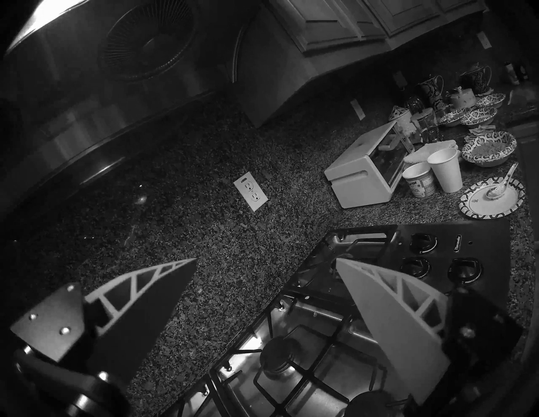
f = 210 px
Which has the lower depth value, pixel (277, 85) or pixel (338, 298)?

Pixel (338, 298)

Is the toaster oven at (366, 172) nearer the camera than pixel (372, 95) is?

Yes

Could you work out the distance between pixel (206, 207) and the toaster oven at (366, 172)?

53.1 cm

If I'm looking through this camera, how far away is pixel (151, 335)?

7.2 cm

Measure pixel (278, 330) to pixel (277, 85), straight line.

62.9 cm

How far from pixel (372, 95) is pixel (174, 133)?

117.3 cm

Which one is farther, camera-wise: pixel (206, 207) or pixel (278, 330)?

Pixel (206, 207)

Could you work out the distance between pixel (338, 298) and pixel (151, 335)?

45.9 cm

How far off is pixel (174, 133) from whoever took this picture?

55.0 cm

